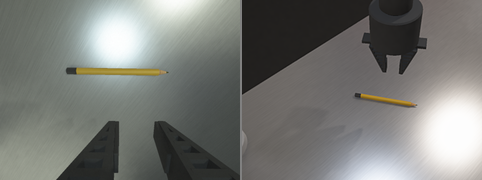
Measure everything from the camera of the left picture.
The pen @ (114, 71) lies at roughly 19.3 centimetres from the camera.
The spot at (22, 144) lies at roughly 24.6 centimetres from the camera.
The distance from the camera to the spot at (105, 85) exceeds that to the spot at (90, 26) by 2.9 centimetres.
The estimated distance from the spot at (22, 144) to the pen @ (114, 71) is 20.7 centimetres.
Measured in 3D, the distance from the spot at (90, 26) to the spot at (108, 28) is 2.3 centimetres.
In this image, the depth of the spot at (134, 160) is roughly 26.5 centimetres.
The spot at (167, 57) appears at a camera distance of 19.7 centimetres.
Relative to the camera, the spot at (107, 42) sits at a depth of 18.8 centimetres.
